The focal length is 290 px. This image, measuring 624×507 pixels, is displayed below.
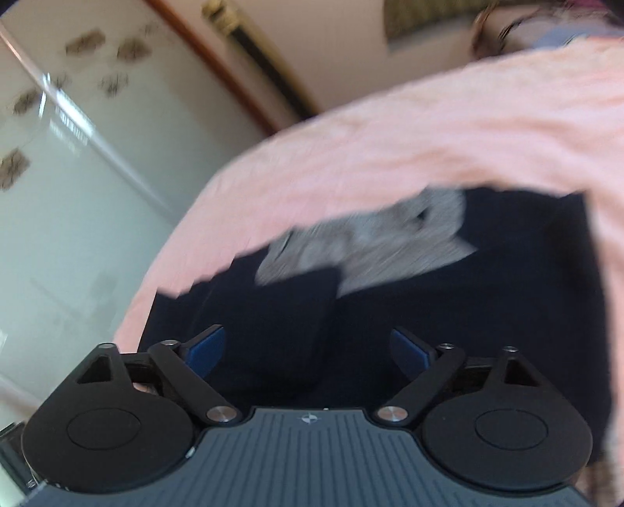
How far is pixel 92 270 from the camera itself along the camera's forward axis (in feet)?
2.165

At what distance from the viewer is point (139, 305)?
1.574 ft

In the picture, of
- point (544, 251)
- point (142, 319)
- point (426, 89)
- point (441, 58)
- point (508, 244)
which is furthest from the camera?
point (441, 58)

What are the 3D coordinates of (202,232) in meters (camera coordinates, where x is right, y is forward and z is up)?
(-0.187, 0.497, 0.053)

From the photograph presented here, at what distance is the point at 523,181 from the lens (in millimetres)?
174

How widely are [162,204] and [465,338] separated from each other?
96.2cm

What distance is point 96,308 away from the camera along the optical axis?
2.142 ft

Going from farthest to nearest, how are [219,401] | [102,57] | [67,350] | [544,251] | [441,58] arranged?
[441,58] > [102,57] > [67,350] > [544,251] > [219,401]

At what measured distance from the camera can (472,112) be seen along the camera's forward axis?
263 millimetres

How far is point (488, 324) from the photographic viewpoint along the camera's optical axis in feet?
0.417

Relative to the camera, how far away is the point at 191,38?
1007mm

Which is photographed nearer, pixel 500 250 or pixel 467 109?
pixel 500 250

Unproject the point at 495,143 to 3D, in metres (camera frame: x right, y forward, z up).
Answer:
(0.176, 0.215, 0.111)

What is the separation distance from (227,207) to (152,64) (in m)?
0.978

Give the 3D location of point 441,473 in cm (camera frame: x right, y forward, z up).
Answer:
(2.4, 3.8, -3.8)

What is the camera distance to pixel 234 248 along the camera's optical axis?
0.382 meters

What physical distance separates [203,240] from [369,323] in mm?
369

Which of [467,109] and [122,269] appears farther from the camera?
[122,269]

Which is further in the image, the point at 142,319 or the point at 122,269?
the point at 122,269

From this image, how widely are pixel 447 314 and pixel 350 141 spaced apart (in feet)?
1.012

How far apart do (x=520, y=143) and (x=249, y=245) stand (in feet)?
1.073

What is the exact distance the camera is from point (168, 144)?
93.7 cm

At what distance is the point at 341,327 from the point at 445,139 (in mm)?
224
